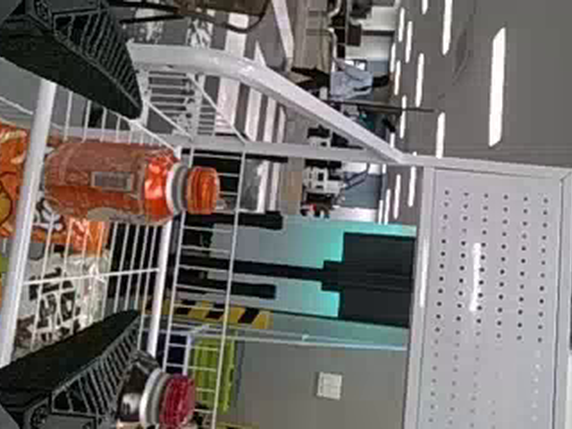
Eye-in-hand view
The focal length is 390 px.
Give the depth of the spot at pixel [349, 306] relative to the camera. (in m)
Roughly 1.46 m
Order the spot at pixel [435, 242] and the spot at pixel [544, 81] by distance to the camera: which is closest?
The spot at pixel [435, 242]
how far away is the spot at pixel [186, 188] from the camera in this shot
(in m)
Roughly 0.30 m
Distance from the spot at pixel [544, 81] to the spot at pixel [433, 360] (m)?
Roughly 3.57 m
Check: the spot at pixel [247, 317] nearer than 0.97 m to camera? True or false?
False
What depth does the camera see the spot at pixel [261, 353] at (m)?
Roughly 2.13 m
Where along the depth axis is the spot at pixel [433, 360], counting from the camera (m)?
Roughly 0.48 m
